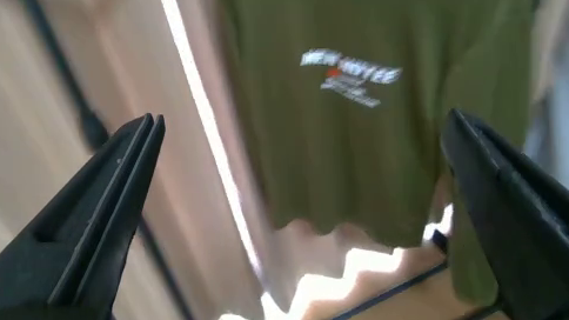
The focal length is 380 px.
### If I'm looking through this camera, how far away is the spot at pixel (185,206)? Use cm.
The camera is 85.6 cm from the spot at pixel (185,206).

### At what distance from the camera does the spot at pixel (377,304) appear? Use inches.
About 44.3 in.

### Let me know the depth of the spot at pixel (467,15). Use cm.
Roughly 34.7 cm.

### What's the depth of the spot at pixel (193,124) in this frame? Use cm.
70.9 cm, roughly.

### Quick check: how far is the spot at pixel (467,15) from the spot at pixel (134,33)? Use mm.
About 486 mm.

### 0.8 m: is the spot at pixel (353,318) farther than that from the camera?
yes

